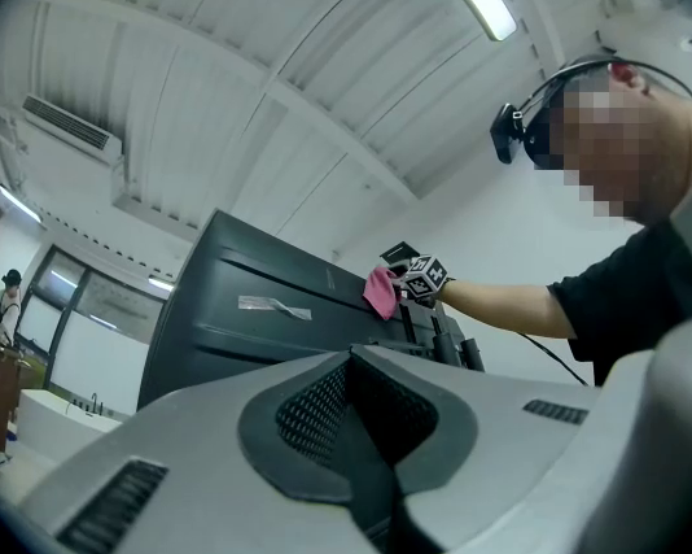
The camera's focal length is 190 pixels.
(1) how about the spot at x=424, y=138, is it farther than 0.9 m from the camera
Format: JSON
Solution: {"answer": true}
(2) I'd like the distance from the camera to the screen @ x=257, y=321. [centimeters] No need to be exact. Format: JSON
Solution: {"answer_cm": 28}
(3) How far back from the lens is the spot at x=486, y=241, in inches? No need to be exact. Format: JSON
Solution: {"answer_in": 41}
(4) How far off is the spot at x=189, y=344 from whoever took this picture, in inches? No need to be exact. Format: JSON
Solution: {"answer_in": 8}
